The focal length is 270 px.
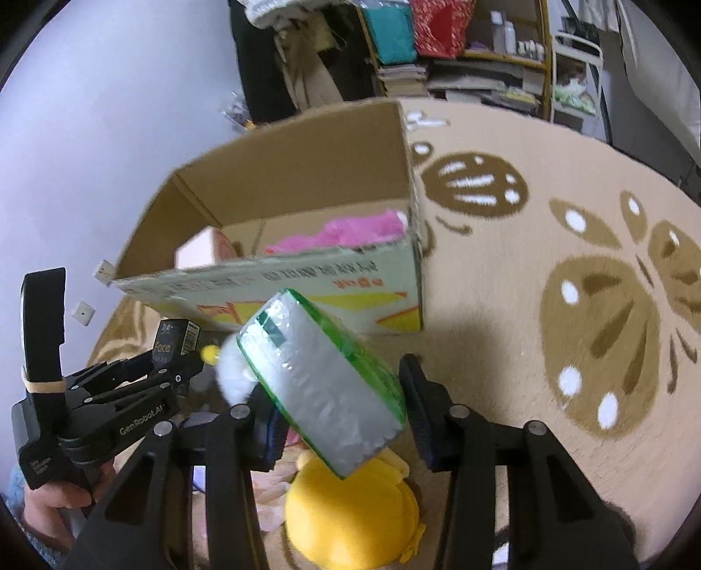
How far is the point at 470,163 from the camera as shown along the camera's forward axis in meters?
0.27

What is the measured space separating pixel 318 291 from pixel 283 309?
2.32 inches

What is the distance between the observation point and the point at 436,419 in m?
0.07

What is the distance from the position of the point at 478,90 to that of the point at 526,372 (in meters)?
1.06

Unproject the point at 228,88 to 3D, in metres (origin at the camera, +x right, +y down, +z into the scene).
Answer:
(-0.546, -0.907, 0.869)

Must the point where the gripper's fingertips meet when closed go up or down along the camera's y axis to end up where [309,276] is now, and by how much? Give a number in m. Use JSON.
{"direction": "up", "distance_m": 0.044}

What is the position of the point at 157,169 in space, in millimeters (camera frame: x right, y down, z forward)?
(-788, -497, 815)

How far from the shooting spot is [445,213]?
9.44 inches

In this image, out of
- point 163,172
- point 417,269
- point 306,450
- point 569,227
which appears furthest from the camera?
point 163,172

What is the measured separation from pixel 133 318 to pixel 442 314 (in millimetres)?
415

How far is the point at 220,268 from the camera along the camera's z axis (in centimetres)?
12.5

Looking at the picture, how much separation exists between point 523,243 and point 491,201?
2.28 inches

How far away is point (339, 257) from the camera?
0.11 m

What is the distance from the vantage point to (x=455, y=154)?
279 millimetres

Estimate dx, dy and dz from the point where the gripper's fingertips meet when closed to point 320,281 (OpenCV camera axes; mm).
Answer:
(-16, -41, 4)

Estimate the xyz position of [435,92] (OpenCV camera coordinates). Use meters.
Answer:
(0.342, -0.788, 0.824)

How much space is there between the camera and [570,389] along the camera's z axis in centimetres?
13.6

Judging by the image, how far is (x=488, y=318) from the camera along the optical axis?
18.1cm

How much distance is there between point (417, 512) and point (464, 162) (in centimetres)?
32.9

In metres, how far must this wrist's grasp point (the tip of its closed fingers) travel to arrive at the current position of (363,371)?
0.05

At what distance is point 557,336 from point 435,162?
0.740ft

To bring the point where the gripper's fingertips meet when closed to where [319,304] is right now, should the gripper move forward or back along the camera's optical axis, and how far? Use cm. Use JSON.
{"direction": "forward", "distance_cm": 2.9}

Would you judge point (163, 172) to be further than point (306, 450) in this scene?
Yes

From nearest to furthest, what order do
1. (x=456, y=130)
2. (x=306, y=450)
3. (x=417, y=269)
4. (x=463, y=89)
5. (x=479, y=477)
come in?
(x=479, y=477) → (x=417, y=269) → (x=306, y=450) → (x=456, y=130) → (x=463, y=89)

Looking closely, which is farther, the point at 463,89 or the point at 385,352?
the point at 463,89

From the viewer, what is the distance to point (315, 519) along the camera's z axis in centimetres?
10.5

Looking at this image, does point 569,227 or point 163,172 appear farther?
point 163,172
